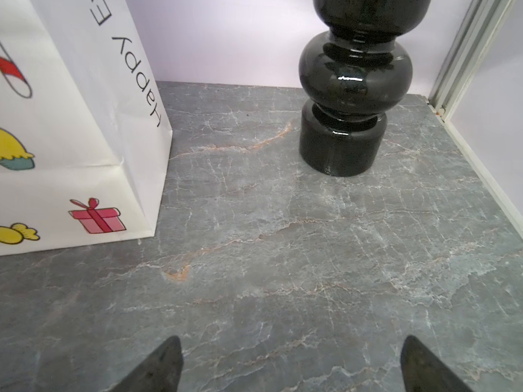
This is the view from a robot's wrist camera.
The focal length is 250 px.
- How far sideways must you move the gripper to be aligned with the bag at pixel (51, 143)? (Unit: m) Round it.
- left by 0.13 m
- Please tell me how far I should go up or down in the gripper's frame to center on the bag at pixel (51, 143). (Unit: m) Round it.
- up by 0.06 m
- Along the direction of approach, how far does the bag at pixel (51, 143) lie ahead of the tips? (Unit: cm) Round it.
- 7 cm
